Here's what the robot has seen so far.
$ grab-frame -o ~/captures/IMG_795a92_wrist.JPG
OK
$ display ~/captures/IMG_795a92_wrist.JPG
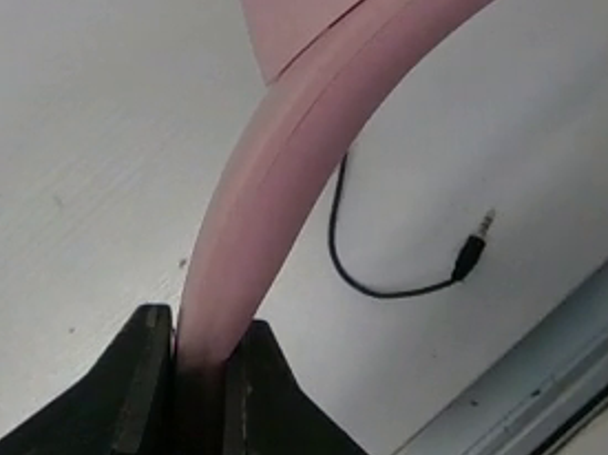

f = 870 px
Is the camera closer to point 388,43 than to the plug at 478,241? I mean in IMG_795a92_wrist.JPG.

yep

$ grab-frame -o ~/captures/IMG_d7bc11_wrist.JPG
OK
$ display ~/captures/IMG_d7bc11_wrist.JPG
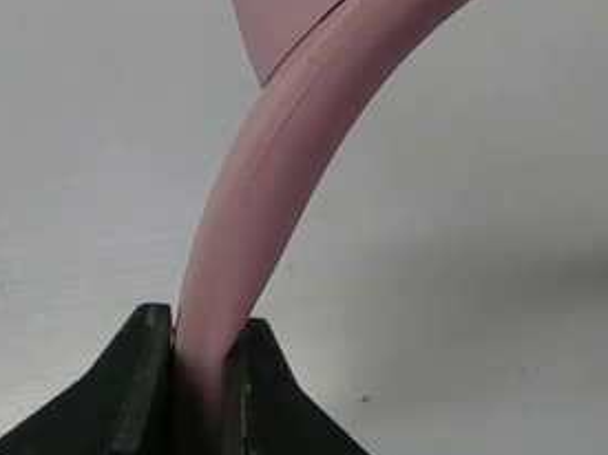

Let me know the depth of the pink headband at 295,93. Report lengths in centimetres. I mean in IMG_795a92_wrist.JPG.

Its depth is about 11.8 cm.

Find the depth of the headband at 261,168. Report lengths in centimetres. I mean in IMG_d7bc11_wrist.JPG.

Somewhere near 12.1 cm.

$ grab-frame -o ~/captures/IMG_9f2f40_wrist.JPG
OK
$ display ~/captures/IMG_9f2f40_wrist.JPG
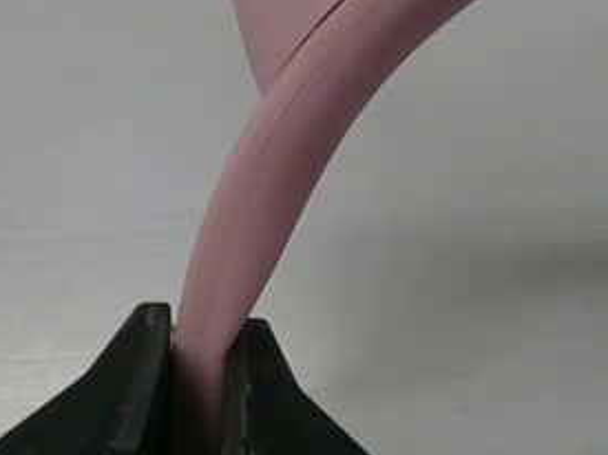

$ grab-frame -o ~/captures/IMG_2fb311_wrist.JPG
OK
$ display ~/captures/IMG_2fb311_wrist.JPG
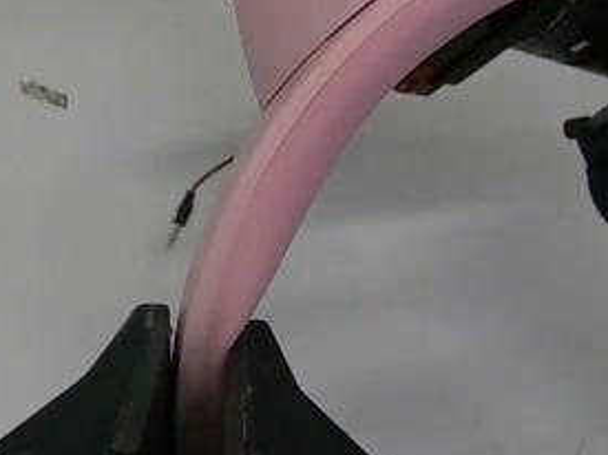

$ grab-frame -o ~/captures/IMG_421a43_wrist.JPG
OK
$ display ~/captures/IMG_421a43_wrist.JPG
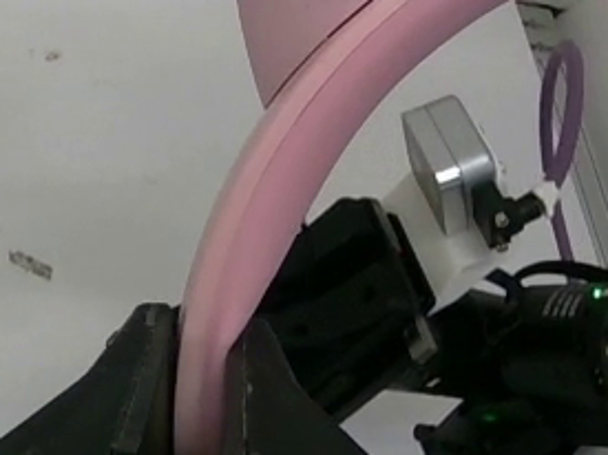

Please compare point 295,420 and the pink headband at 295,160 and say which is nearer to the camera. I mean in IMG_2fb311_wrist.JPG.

Point 295,420, it seems.

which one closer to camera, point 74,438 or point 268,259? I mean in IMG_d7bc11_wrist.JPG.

Point 74,438 is closer to the camera.

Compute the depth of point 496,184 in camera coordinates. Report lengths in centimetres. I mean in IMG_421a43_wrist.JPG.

Its depth is about 33.2 cm.

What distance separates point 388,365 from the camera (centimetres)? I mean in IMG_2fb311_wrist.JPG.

Its depth is about 59.7 cm.

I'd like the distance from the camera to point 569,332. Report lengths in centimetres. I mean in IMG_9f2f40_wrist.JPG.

Somewhere near 37.6 cm.

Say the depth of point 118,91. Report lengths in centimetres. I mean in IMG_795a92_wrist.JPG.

Looks like 39.3 cm.

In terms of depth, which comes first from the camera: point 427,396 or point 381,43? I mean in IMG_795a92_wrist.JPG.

The nearer one is point 381,43.

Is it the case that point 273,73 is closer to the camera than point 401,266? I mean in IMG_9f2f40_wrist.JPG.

yep

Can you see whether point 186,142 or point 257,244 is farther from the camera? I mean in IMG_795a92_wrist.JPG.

Point 186,142 lies farther out.

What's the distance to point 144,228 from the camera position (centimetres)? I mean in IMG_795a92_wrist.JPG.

The camera is 39.0 cm from point 144,228.

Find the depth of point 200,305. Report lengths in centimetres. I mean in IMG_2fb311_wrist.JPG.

Around 12.6 cm.

